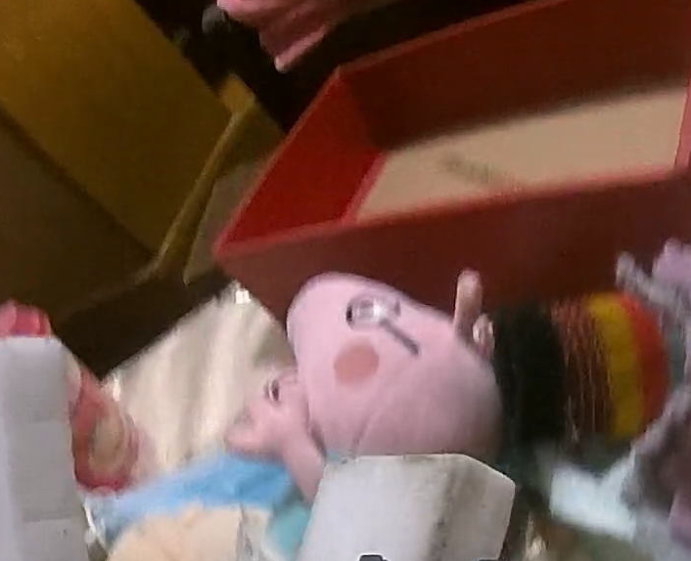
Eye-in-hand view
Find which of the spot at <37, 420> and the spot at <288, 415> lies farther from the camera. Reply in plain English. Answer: The spot at <288, 415> is further.
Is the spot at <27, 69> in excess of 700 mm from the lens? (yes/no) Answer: Yes.
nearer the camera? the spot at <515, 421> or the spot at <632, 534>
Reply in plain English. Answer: The spot at <632, 534> is the nearer one.
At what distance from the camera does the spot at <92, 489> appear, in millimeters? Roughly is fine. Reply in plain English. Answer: The camera is 402 mm from the spot at <92, 489>.
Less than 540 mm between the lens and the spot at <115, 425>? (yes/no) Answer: Yes.
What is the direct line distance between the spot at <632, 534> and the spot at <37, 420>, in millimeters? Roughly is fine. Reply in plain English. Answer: They're about 177 mm apart.
